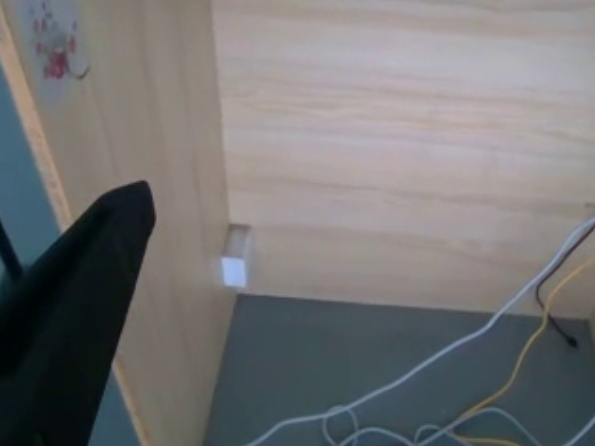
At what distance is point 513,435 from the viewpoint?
114.4 cm

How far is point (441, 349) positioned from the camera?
1.26m

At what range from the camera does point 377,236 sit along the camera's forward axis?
1187mm

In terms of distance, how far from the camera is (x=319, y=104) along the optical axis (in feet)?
3.24

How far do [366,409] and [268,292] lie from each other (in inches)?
12.77

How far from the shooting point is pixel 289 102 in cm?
98.9

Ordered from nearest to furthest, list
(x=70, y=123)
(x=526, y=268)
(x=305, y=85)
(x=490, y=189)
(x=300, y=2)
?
(x=70, y=123)
(x=300, y=2)
(x=305, y=85)
(x=490, y=189)
(x=526, y=268)

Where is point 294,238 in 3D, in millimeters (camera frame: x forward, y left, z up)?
(1211, 3, -32)

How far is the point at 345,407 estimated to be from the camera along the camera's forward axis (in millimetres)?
1183

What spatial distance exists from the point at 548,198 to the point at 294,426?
2.035ft

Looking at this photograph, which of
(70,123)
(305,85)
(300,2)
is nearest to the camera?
(70,123)

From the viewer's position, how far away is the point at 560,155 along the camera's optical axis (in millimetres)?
1013

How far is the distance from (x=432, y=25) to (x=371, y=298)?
63.1cm

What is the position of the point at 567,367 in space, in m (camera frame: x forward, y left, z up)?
(1.231, -0.550, -0.297)

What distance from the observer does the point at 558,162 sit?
1.02 meters

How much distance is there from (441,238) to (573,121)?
330 mm

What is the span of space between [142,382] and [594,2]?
76.2cm

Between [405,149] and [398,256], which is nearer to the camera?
[405,149]

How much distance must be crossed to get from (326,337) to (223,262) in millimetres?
289

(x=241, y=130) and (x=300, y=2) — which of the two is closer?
(x=300, y=2)

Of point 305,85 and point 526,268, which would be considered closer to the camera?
point 305,85

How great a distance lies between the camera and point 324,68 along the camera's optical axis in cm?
93.8

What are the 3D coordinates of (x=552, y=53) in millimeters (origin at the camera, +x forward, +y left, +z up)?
(885, -371, 245)
